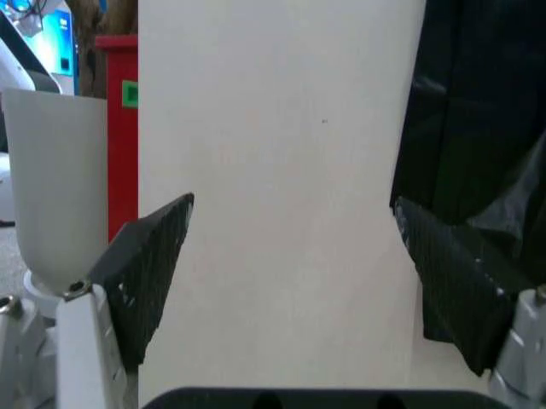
The estimated depth of the surface at (79,273) from the camera is 69.3 centimetres.
The straight-line distance between the surface at (79,273) and the surface at (115,112) is 33.9 centimetres.
The distance separating the surface at (531,59) and the surface at (512,388) is roughly 33.5 centimetres.
Taking depth into account, the surface at (494,291) and the surface at (203,313) are 41.1 centimetres apart.
Between the surface at (494,291) and the surface at (523,200), the one lying at greater depth is the surface at (523,200).
